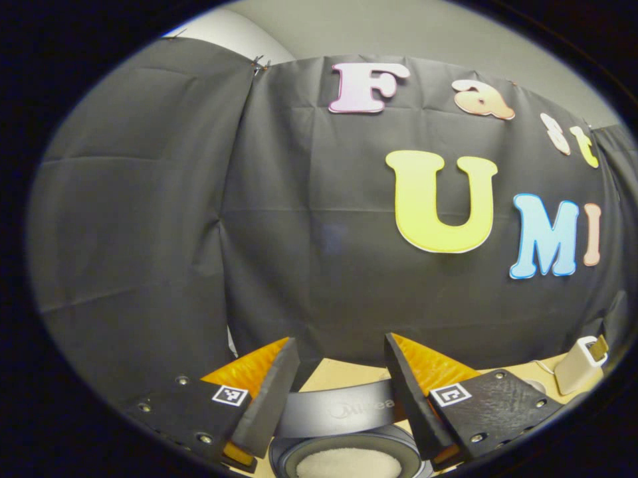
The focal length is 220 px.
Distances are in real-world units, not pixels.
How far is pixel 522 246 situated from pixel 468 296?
24.7 cm

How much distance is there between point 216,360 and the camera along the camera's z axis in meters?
0.586

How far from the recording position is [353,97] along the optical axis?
0.558 m

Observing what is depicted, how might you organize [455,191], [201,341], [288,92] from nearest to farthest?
[455,191]
[201,341]
[288,92]

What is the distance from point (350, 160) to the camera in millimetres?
564

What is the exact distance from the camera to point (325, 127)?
583 mm

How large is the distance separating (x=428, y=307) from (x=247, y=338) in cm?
65.1

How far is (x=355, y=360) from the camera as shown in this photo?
1.956ft

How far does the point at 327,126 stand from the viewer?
1.906ft

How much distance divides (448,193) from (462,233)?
0.425 feet

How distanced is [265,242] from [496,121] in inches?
35.70

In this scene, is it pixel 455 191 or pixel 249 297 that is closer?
pixel 455 191

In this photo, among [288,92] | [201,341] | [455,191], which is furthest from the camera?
[288,92]

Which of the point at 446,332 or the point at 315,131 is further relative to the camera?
the point at 315,131

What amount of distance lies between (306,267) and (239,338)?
1.513 feet

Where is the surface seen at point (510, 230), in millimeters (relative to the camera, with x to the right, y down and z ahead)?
(543, -28, 425)

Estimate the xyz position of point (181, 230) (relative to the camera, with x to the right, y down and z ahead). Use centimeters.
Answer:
(-41.0, -3.0, 53.4)

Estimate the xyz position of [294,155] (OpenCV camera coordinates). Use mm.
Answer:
(-81, -296, 618)

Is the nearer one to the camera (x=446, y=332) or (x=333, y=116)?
(x=446, y=332)

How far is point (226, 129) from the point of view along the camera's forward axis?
62.6 centimetres

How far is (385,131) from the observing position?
20.95 inches

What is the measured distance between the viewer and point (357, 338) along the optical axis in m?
0.582

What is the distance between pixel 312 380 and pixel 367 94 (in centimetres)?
107.7
